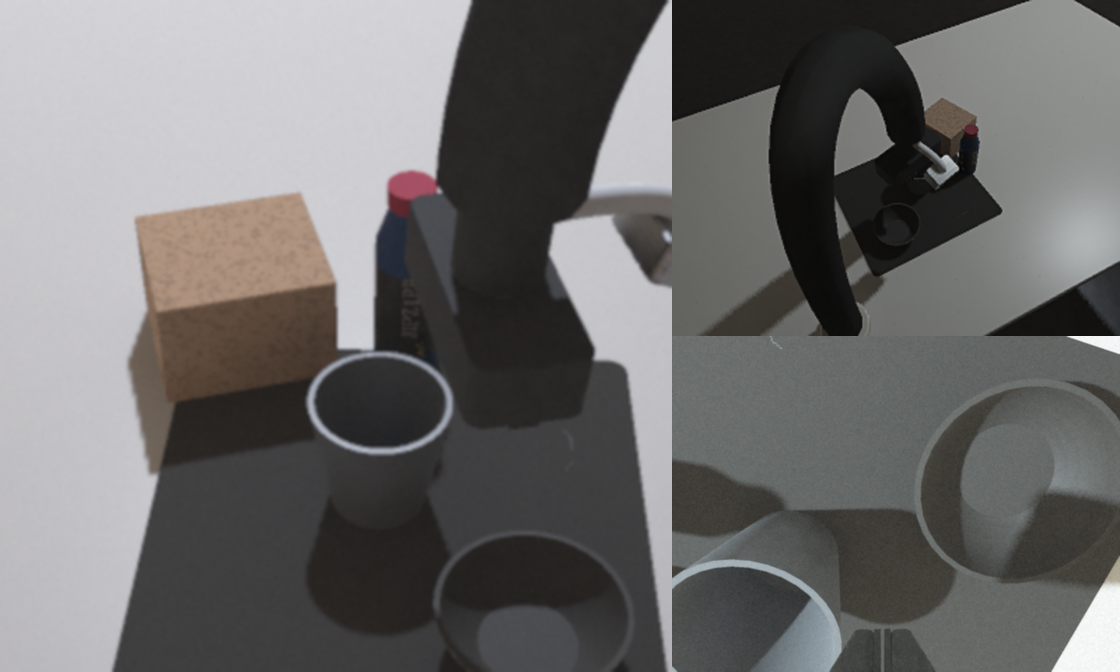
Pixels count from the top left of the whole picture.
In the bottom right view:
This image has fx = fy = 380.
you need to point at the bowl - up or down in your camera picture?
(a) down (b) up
b
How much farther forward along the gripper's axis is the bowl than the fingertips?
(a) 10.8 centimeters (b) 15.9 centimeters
a
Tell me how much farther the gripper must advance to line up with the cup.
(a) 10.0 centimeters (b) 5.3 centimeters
a
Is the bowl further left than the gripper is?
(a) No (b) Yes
a
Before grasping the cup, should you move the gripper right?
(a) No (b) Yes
a
